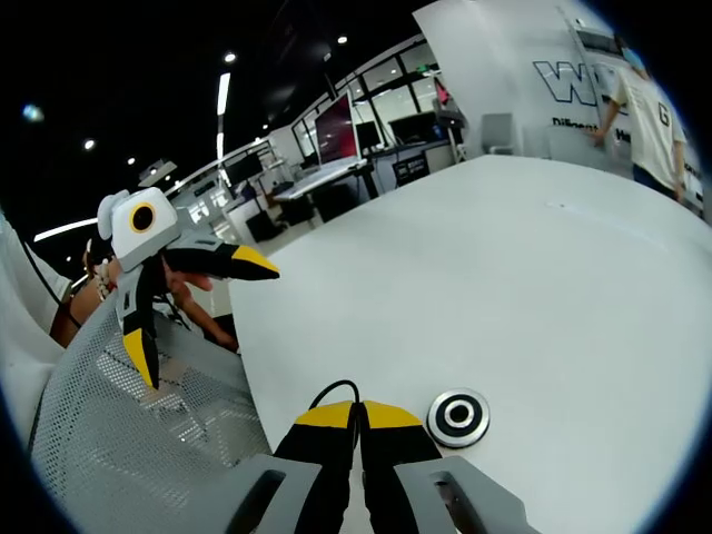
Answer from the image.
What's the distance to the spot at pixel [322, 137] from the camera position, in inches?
30.4
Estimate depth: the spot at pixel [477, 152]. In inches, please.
72.2
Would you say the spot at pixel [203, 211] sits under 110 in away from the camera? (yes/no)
no
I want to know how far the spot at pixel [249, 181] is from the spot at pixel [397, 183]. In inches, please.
102.7
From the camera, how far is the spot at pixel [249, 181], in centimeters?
328.9
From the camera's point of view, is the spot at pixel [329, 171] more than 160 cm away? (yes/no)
no
